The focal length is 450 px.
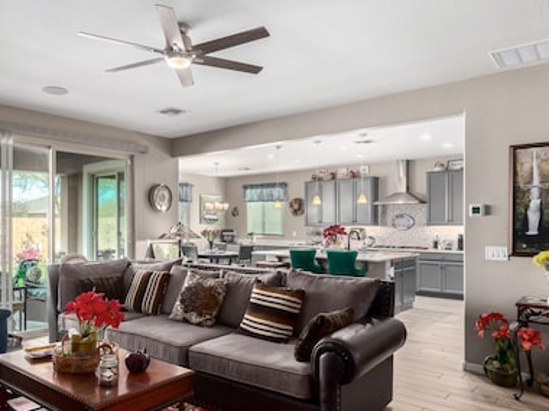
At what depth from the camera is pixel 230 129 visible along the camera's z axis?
6.36 metres

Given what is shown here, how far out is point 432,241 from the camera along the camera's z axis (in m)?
9.37

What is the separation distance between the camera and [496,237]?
171 inches

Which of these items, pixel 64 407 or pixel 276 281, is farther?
pixel 276 281

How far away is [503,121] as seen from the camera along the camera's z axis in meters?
4.33

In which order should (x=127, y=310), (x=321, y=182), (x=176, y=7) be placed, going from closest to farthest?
(x=176, y=7) → (x=127, y=310) → (x=321, y=182)

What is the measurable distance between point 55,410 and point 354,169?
8.62 m

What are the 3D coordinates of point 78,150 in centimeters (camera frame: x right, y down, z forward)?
(-263, -73, 575)

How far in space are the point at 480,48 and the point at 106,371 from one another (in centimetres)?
359

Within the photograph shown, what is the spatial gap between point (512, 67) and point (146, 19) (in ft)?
10.2

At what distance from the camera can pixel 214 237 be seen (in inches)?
413

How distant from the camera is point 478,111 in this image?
4.46 m

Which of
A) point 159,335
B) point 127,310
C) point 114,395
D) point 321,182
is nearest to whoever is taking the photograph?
point 114,395

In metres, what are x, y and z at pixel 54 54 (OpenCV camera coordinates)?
(-1.80, -1.23, 3.51)

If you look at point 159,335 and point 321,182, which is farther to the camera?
point 321,182

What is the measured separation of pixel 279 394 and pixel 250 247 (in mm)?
5993

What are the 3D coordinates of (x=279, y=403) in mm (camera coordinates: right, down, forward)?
(21, 1253, 2807)

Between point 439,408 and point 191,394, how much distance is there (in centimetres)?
196

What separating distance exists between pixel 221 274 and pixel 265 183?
7460mm

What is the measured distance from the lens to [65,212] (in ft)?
23.2

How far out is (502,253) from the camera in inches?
169

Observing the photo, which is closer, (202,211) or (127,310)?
(127,310)

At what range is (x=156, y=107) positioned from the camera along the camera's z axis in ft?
17.1
